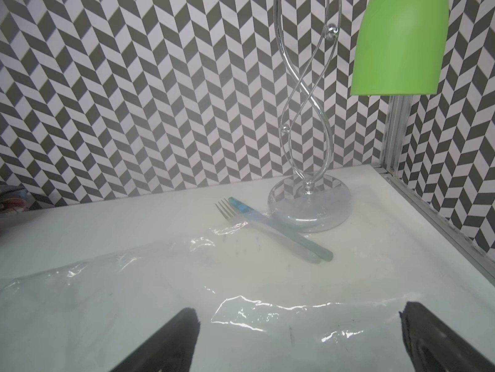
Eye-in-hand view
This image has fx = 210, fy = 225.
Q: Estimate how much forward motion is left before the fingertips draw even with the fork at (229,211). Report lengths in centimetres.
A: 25.8
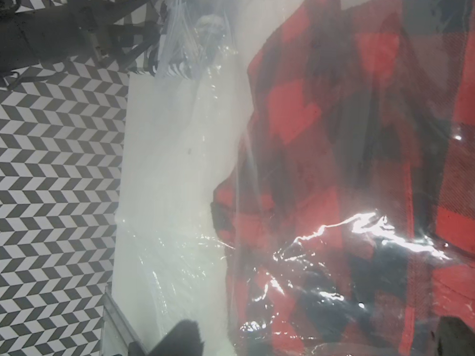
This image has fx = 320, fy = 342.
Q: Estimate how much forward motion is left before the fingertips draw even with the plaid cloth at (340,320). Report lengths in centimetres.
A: 6.6
